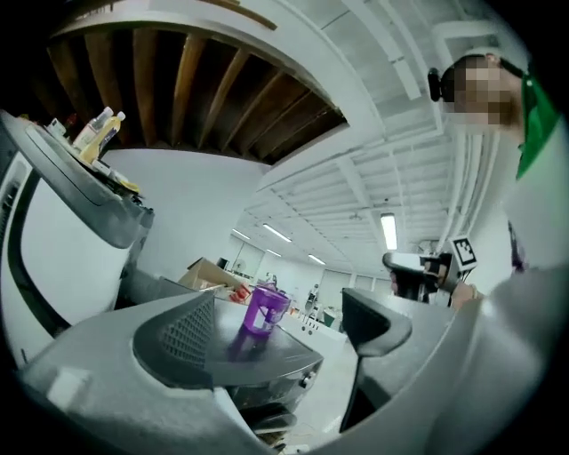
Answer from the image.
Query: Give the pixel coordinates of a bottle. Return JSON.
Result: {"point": [262, 312]}
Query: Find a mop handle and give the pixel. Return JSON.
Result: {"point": null}
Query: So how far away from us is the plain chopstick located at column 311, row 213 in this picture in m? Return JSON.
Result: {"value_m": null}
